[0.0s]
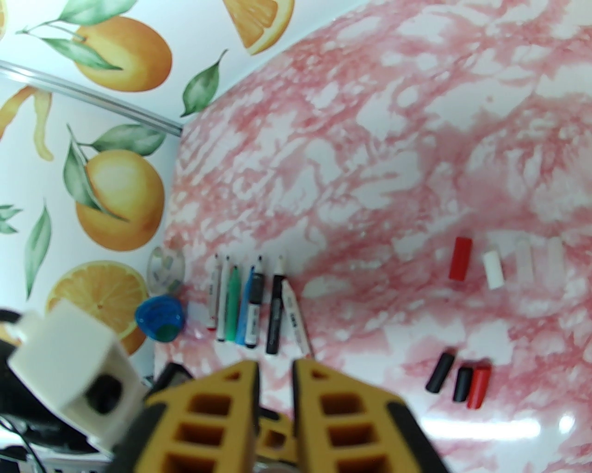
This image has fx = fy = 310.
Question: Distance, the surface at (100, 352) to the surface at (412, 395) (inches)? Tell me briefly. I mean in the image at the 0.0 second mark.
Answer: About 10.6 inches, straight-line.

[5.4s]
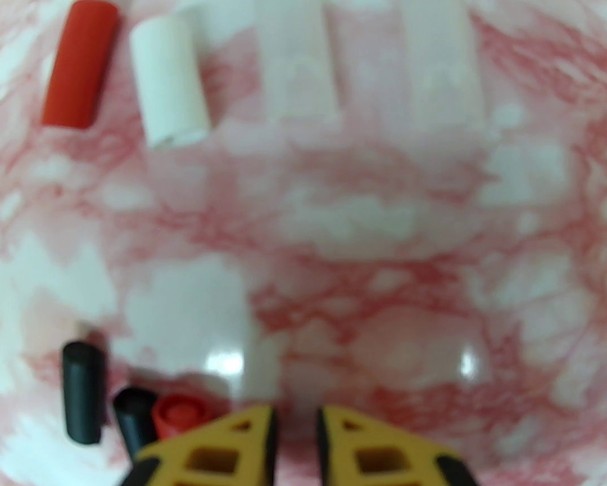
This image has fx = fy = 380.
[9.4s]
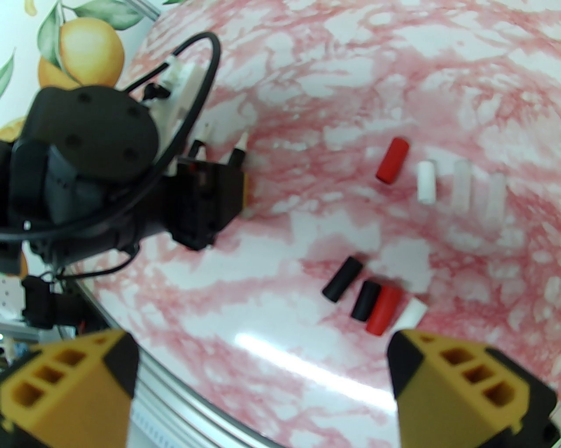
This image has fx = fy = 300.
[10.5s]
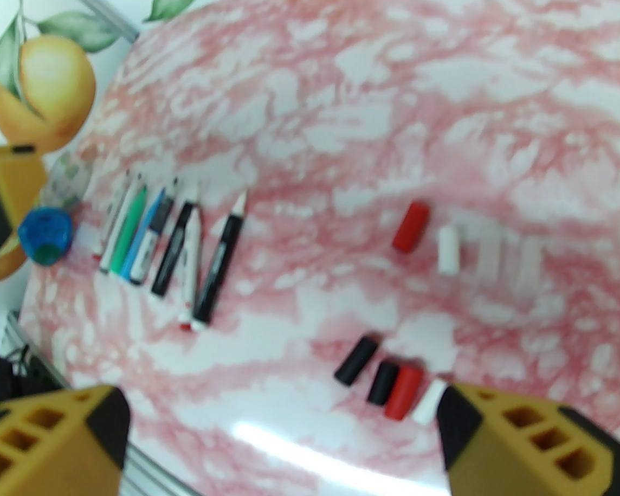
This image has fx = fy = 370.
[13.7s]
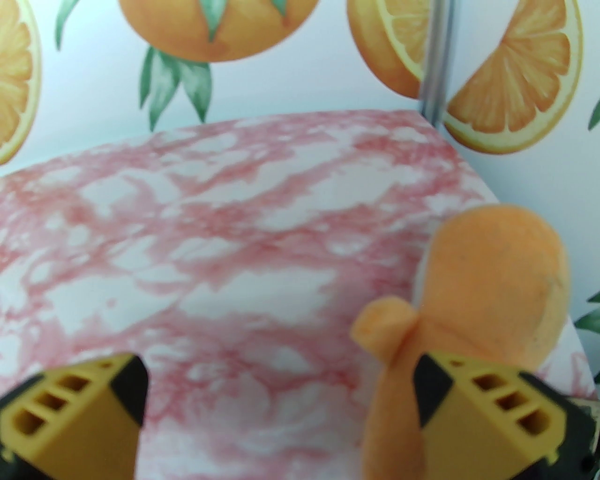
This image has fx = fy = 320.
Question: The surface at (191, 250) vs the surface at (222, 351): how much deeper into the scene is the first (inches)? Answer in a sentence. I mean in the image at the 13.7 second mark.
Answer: Depth difference is 2.3 inches.

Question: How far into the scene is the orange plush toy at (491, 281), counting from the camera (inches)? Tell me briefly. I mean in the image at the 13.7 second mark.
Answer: Roughly 4.8 inches from the viewpoint.

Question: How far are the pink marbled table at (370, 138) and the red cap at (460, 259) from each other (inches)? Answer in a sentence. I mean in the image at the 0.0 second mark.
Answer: I'd say 7.1 inches.

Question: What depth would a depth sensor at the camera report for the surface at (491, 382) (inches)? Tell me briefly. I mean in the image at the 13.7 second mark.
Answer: 2.6 inches, roughly.

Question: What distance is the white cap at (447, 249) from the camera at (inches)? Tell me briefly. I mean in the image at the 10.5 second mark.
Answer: Roughly 9.4 inches from the viewpoint.

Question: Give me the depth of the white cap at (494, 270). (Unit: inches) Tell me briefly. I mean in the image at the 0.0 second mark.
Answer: Depth: 8.0 inches.

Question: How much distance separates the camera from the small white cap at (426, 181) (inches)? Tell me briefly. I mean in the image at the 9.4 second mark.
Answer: Roughly 7.7 inches.

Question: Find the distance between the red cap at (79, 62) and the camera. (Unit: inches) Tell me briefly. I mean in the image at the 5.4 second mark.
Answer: 3.1 inches from the camera.

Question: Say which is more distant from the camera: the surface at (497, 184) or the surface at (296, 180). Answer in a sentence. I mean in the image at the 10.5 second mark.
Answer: The surface at (296, 180) is further.

